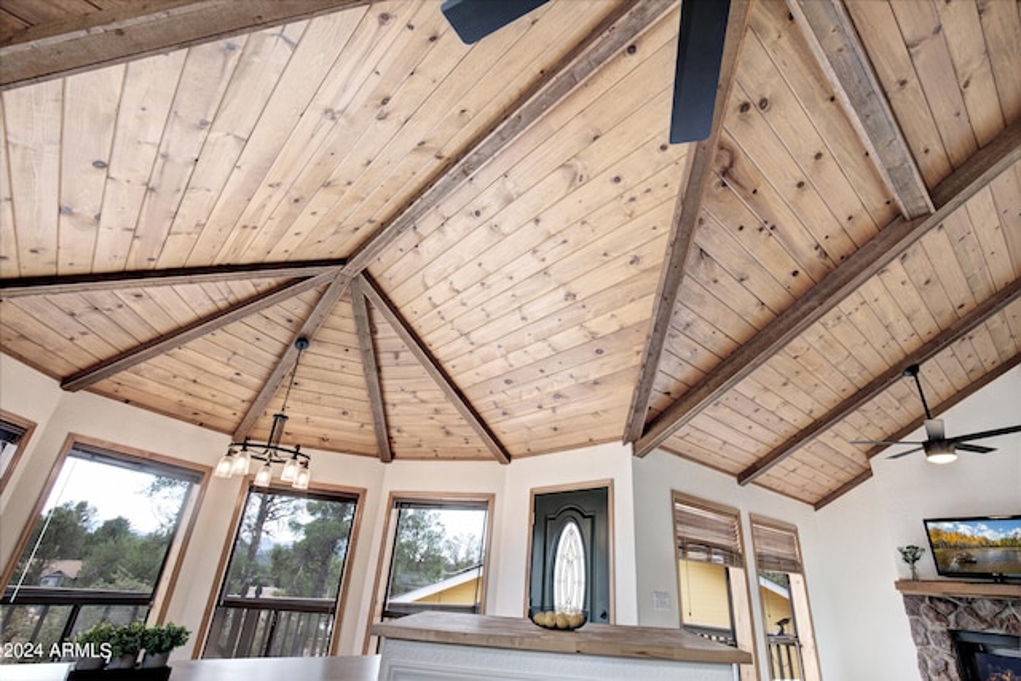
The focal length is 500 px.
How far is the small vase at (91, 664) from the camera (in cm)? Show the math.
Edges: (74, 664), (105, 663)
Actual size ≈ 10.5 cm
Size in pixels = √((105 − 74)² + (664 − 663)²) = 31 px
Depth = focal length × actual size ÷ size in pixels = 500 × 10.5 ÷ 31 = 169.4 cm
